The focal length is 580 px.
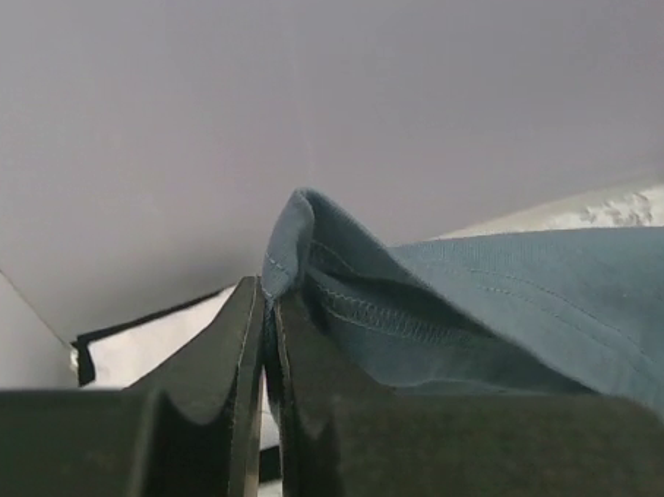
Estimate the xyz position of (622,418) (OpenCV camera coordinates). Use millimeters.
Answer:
(17, 10, 35)

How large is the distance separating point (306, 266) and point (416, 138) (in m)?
0.558

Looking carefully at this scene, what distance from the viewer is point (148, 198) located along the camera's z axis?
616 millimetres

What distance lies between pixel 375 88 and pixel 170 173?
0.236 m

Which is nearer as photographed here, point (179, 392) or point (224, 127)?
point (179, 392)

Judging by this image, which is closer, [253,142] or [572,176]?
[253,142]

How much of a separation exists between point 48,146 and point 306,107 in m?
0.262

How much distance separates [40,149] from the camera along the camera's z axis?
0.530 metres

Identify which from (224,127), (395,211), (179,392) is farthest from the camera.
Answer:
(395,211)

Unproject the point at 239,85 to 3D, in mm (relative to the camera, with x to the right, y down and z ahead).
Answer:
(-91, -160, 550)

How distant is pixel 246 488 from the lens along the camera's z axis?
0.063 metres

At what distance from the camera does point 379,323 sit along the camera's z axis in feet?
0.453

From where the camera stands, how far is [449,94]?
63.9cm

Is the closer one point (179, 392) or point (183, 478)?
point (183, 478)

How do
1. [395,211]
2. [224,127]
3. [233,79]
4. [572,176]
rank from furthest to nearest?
[572,176] > [395,211] > [224,127] > [233,79]

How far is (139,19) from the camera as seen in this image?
1.550 feet

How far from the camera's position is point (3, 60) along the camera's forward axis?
457 millimetres

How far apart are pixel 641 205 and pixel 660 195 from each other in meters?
0.033

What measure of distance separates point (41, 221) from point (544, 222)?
0.639m

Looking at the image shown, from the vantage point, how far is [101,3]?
45.2 centimetres

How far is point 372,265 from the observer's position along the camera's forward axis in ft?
0.445

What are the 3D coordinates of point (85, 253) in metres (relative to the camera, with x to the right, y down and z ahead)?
(-0.288, 0.006, 0.646)

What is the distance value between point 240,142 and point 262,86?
69 millimetres
